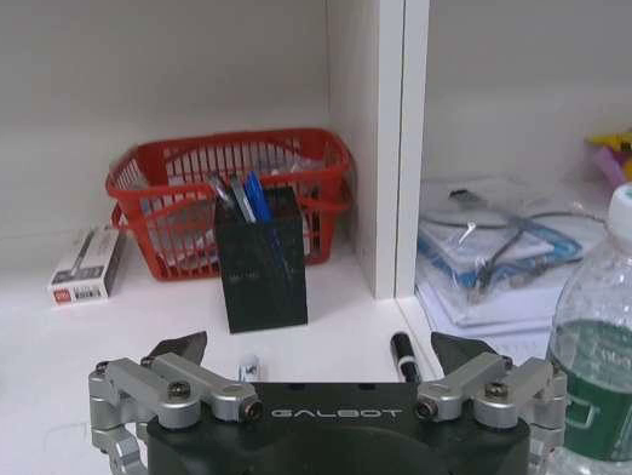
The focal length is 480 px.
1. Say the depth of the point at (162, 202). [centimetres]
44.8 centimetres.
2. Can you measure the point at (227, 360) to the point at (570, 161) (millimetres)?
583 millimetres.
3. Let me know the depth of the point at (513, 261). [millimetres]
458 millimetres.
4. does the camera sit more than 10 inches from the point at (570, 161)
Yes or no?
Yes.
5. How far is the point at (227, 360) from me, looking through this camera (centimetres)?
39.5 centimetres.
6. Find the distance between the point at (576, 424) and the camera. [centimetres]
26.4 centimetres.
